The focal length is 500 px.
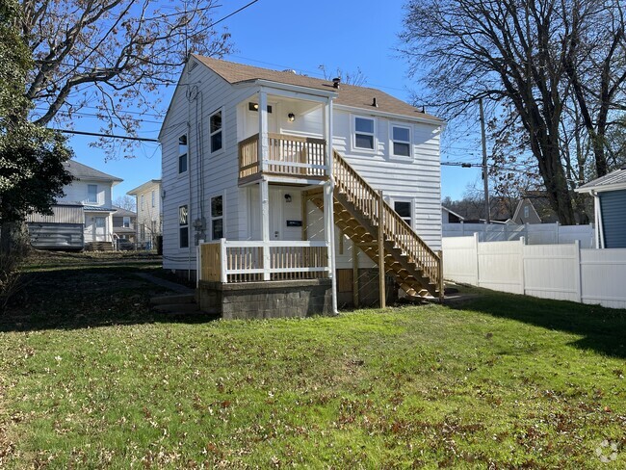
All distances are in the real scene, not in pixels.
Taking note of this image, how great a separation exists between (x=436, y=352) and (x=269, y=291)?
4.41 meters

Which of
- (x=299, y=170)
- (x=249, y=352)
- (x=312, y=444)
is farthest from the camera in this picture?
(x=299, y=170)

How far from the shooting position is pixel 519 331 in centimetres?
1051

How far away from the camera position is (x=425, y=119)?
57.8 feet

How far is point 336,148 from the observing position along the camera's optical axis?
15.5 meters

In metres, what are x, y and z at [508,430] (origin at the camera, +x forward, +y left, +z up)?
(5.23, -2.07, -2.07)

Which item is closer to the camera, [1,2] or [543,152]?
[1,2]

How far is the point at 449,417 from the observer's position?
561 centimetres

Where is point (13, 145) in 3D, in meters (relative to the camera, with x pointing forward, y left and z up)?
(11.69, 7.08, 2.10)

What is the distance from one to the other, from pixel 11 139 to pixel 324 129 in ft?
24.8

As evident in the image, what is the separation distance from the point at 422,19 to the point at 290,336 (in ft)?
69.8

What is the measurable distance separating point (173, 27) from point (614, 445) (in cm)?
1920

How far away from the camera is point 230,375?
702 cm

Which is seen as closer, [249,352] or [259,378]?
[259,378]

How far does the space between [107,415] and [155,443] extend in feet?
3.17

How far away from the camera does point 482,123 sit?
28.6 meters

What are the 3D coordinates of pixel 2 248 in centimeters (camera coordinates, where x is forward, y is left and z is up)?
(1600, 1003, -45)

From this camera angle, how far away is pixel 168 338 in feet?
30.0

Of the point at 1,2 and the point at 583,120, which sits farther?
the point at 583,120

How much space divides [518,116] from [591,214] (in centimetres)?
1239

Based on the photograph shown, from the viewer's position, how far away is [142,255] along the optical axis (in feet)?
87.9

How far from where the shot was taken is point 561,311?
42.1 ft

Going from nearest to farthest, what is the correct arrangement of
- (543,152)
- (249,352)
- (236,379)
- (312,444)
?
(312,444) < (236,379) < (249,352) < (543,152)
